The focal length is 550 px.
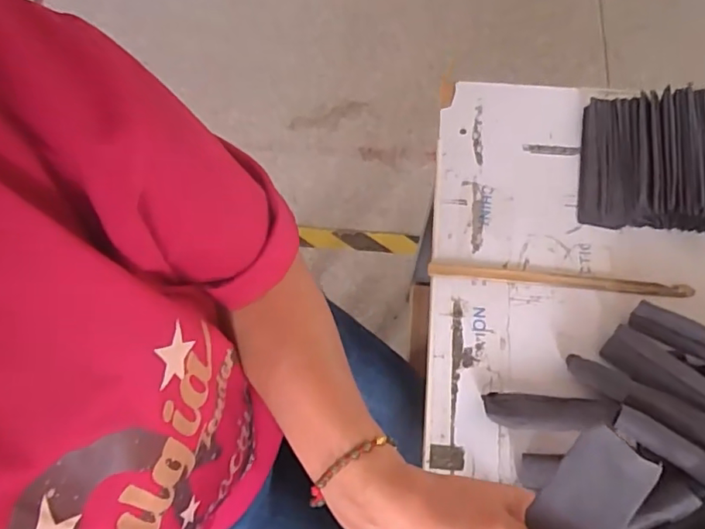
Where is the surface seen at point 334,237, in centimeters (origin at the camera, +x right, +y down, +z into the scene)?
(-4.8, -7.1, 145.4)

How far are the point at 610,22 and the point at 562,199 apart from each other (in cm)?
153.0

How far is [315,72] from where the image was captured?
172.3 centimetres

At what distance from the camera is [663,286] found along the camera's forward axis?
57.8 cm

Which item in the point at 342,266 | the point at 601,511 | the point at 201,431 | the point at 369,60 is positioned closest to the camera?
the point at 601,511

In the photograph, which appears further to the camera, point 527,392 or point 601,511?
point 527,392

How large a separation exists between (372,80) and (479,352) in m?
1.284

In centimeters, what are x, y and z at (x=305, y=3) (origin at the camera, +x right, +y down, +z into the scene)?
(-14.9, -83.3, 176.2)

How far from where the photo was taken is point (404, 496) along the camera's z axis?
1.058 feet

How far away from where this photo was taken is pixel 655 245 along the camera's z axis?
596 mm

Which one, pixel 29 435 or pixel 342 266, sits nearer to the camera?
pixel 29 435

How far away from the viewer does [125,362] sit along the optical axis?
0.266m

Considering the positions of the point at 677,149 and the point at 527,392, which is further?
the point at 677,149

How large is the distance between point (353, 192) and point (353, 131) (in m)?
0.205

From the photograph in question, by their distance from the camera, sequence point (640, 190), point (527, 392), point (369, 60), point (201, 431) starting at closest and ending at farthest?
point (201, 431) < point (527, 392) < point (640, 190) < point (369, 60)

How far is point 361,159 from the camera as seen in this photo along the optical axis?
1.534 metres

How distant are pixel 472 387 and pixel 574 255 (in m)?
0.184

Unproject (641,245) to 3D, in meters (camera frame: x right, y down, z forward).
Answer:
(0.309, -0.021, 0.596)

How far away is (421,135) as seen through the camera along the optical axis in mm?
1662

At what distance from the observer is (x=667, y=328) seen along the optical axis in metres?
0.539

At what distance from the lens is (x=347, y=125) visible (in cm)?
158.4

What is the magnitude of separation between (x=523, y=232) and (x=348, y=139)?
103.1 centimetres

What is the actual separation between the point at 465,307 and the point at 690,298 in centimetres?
23.3
